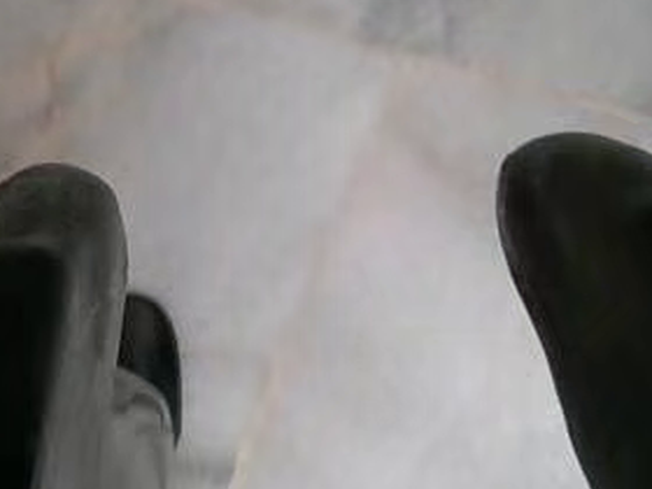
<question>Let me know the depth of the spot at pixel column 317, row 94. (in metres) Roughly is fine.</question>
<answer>0.65</answer>
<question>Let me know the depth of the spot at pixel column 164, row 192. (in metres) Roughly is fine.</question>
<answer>0.63</answer>
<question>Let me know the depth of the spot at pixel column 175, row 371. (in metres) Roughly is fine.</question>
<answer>0.63</answer>
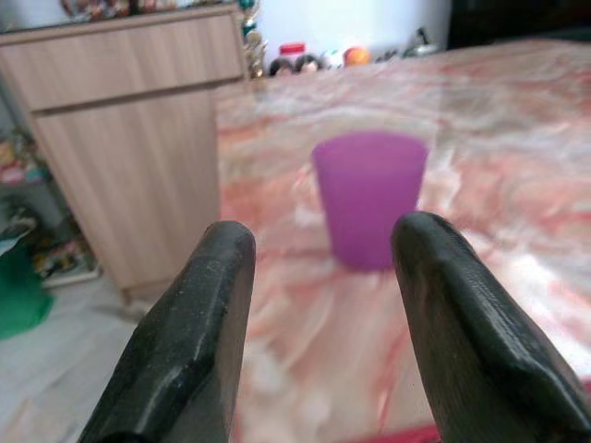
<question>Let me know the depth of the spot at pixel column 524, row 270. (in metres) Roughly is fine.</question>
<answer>0.25</answer>
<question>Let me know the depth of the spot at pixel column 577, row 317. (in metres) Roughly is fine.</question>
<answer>0.21</answer>
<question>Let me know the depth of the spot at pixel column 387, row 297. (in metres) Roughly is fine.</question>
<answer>0.24</answer>
